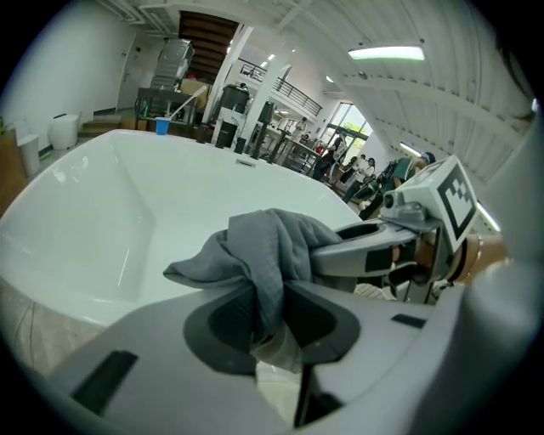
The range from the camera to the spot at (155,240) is 0.526 meters.
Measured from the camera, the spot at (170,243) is 0.564 meters away.
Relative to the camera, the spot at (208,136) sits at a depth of 2.118 meters.
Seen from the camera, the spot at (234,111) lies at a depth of 1.682 meters.
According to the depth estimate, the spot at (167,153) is 0.462 meters from the camera.
